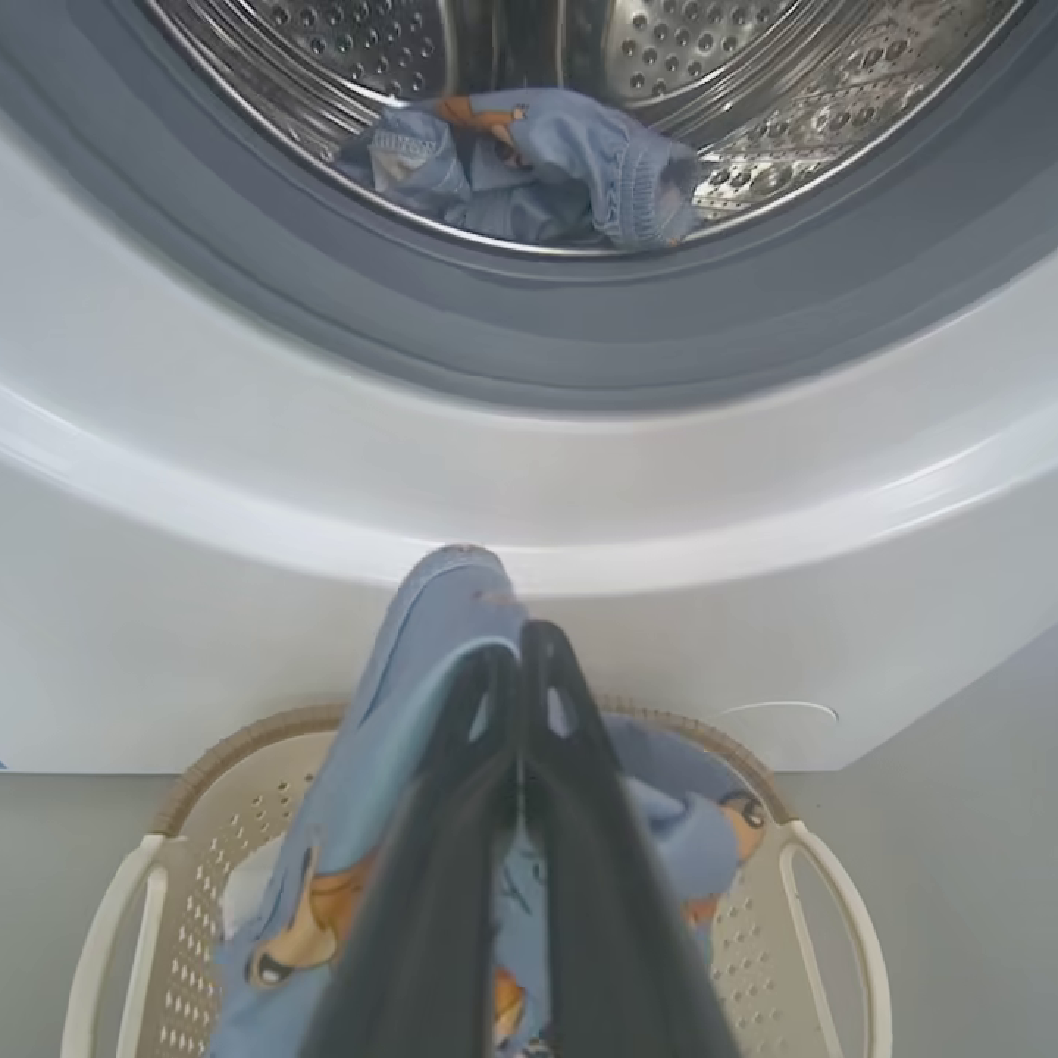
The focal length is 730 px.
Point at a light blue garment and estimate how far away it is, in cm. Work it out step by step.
Location: (581, 178)
Endpoints: (515, 239), (524, 90)
Size in the image = sqrt((524 - 515)^2 + (239 - 90)^2) = 149 px
Actual size ≈ 5.2 cm
Depth = focal length * actual size / size in the image = 730 * 5.2 / 149 = 25.5 cm
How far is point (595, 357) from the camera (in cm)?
22.2
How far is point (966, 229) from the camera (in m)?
0.219
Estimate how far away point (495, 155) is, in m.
0.266
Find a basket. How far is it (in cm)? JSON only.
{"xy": [235, 795], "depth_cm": 29.9}
